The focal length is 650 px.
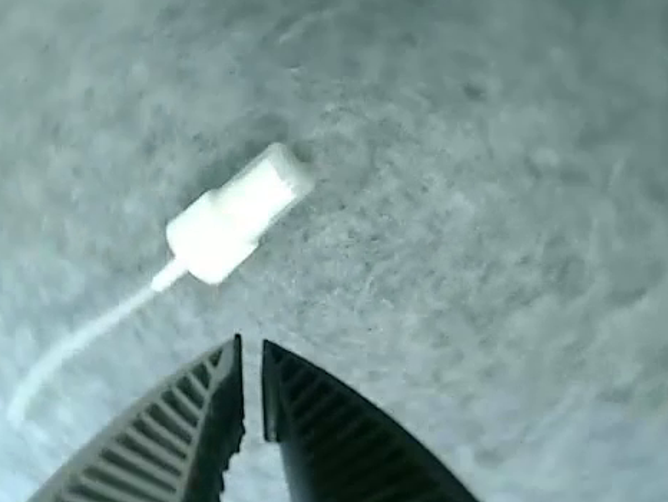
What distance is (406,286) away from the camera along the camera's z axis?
21.0 centimetres

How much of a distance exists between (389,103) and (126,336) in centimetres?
13.1

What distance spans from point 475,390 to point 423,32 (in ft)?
0.373

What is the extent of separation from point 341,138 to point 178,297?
0.266ft

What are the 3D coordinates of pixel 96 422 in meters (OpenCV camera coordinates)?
(-0.099, 0.071, 0.264)

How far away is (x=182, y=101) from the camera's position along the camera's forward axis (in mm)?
207

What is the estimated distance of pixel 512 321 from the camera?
0.210 m

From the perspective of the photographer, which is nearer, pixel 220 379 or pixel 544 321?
pixel 220 379

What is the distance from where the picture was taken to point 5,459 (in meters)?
0.282

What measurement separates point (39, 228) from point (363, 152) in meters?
0.123

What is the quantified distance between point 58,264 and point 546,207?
17.2 cm

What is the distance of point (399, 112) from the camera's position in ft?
0.637

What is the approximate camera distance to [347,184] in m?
0.203

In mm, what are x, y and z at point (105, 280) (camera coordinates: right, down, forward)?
(-84, 11, 236)

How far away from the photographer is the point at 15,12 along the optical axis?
21.0cm

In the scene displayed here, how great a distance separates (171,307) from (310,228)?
0.201 ft

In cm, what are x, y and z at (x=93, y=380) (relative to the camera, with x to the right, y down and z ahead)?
(-9.7, 5.2, 25.7)

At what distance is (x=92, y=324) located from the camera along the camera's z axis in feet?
0.807

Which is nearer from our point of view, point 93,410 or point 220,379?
point 220,379

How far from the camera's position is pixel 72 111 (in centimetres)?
21.6
